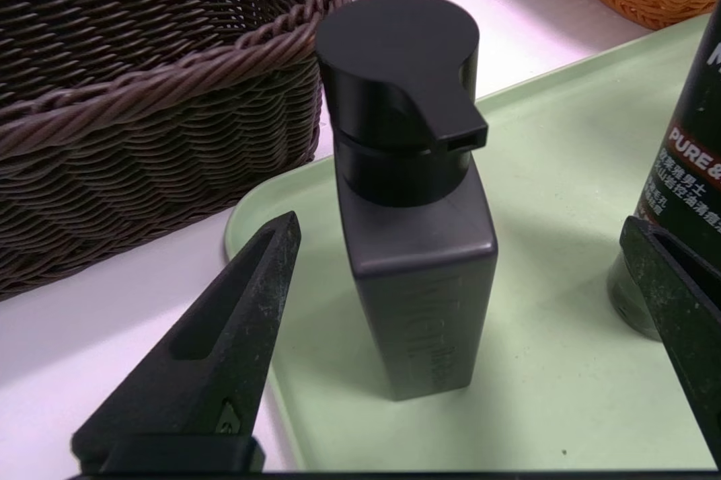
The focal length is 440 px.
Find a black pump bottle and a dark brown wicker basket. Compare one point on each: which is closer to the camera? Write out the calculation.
Black pump bottle: at (426, 265), depth ≈ 9.3 cm
Dark brown wicker basket: at (150, 124), depth ≈ 15.5 cm
Compare the depths: 9.3 < 15.5
Answer: black pump bottle
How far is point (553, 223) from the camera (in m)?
0.225
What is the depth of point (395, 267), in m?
0.092
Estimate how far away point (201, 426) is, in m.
0.066
